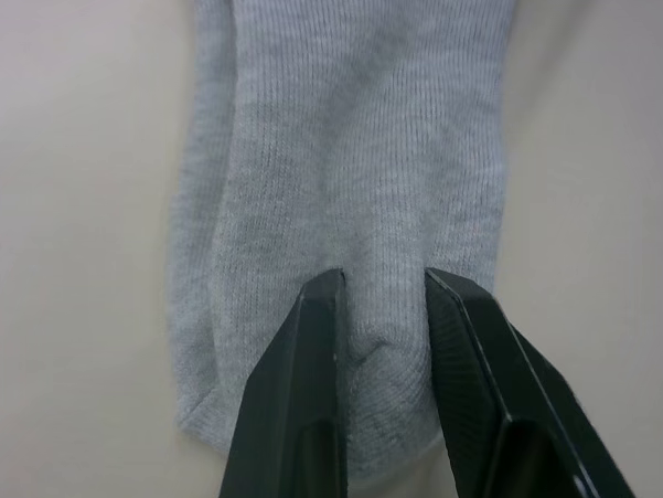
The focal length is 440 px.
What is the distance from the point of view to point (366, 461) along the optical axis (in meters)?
0.08

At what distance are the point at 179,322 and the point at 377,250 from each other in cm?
4.7

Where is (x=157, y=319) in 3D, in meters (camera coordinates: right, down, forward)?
(-0.040, 0.016, 0.099)

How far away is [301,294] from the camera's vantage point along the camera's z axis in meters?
0.08

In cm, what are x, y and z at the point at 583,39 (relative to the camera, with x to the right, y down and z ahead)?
(7.4, -6.2, 12.5)

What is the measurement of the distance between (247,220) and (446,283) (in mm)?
44

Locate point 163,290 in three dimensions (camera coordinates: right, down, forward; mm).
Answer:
(-39, 10, 100)

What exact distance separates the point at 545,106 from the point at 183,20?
0.335ft

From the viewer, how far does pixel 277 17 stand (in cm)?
10.1

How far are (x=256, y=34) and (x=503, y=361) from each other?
8.8 centimetres

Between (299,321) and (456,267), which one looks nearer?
(299,321)

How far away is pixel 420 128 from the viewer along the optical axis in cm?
10.2

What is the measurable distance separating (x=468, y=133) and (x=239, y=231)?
6.0cm

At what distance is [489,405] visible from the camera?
0.06m

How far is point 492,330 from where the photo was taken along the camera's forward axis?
0.07 meters

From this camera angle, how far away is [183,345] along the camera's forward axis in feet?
0.31

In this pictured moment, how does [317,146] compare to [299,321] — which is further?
[317,146]

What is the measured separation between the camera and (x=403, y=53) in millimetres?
107

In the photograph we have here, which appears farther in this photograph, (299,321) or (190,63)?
(190,63)

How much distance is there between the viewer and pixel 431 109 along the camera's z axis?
0.10m
